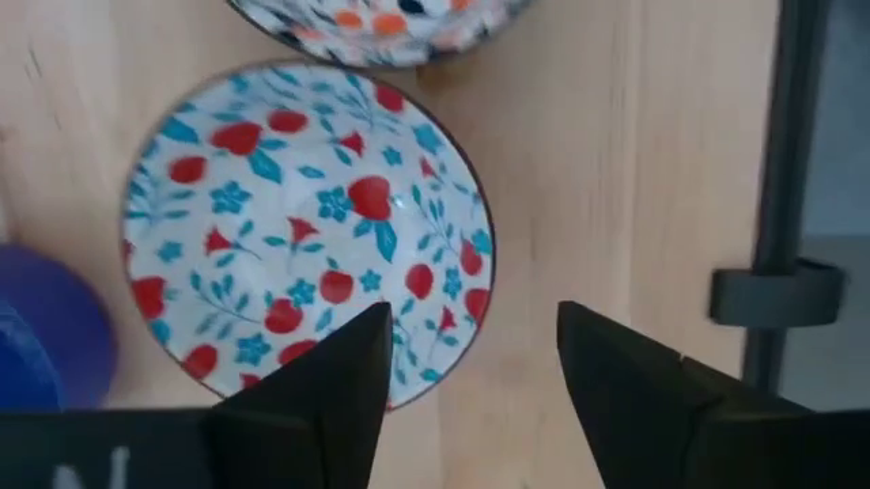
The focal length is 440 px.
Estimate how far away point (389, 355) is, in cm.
10.0
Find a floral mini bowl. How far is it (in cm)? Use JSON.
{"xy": [306, 212], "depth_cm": 19.0}
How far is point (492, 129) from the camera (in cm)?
19.2
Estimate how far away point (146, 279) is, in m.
0.150
